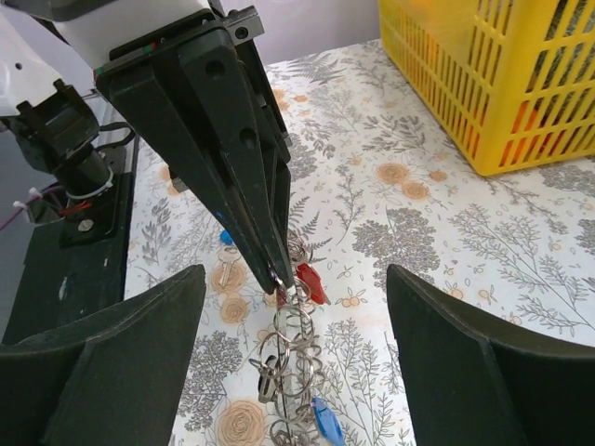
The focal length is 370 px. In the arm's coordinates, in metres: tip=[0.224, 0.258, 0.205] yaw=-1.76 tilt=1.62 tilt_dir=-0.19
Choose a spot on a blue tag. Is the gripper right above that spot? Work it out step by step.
Blue tag: pixel (329, 426)
Spot straight below the gripper: (325, 410)
Gap right in the image ≈ 0.002 m
Gap up in the image ≈ -0.012 m
Image right, in the arm's axes = (cos(yaw), sin(yaw)) = (cos(-1.76), sin(-1.76)) = (-0.188, -0.982)
Image up, in the arm's axes = (-sin(yaw), cos(yaw)) = (0.982, -0.188)
Move = gap right × image right + gap up × image up = 0.002 × (-0.188, -0.982) + (-0.012) × (0.982, -0.188) = (-0.012, 0.000) m
Goal = tip + move = (0.224, 0.258) + (-0.012, 0.000) = (0.212, 0.258) m
Distance to move = √((-0.012)² + 0.000²) = 0.012 m
Lined up (within 0.02 m)? 0.012 < 0.02, so yes
